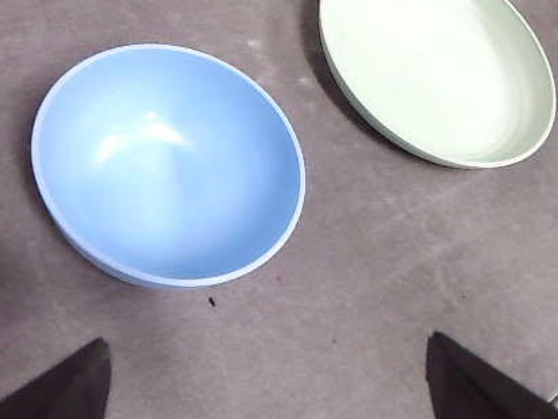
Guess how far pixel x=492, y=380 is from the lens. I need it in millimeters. It's 100 mm away.
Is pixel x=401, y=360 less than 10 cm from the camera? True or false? false
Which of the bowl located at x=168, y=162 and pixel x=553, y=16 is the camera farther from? Farther: pixel x=553, y=16
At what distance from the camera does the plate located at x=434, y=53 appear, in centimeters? Roughly 48.6 cm.
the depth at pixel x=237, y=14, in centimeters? 43.2 cm or so.
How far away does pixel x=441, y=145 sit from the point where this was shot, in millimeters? Depth: 448 mm.
